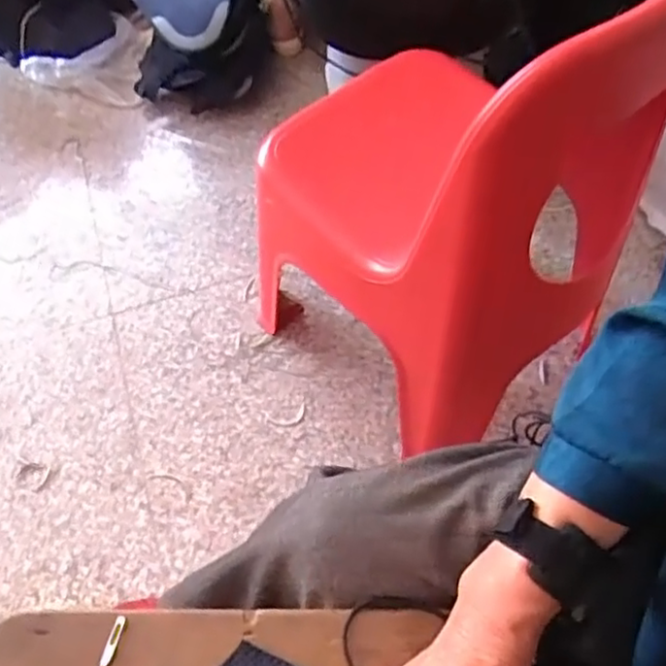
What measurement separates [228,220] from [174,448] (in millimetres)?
441

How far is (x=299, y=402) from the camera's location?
0.961 m

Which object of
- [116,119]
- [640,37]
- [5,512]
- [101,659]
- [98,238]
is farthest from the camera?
[116,119]

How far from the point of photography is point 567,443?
35.2 cm

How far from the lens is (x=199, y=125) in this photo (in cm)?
133.4

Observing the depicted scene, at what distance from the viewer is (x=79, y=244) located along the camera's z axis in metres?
1.152

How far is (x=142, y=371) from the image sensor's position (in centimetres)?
100.0

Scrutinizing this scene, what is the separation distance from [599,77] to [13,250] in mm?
1017

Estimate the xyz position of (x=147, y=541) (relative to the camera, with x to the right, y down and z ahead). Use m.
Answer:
(-0.246, 0.276, 0.853)

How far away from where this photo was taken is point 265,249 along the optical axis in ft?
2.794

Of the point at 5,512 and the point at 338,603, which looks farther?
the point at 5,512

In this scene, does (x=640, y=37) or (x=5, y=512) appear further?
(x=5, y=512)

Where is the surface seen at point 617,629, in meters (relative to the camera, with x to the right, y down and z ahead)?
(0.162, 0.169, 0.367)

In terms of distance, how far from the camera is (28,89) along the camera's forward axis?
1449 mm

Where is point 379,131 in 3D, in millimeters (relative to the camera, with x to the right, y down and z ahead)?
(63, -274, 908)

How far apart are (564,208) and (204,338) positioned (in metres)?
0.632

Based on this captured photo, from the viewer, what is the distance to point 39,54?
4.639 feet

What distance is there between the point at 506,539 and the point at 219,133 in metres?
1.152

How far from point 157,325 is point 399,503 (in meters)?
0.722

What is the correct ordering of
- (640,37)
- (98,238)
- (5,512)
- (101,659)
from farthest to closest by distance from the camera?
(98,238) → (5,512) → (640,37) → (101,659)

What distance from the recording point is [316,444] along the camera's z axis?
0.925 m

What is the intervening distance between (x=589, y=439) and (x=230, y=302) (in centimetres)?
78.4

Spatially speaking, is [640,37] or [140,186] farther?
[140,186]
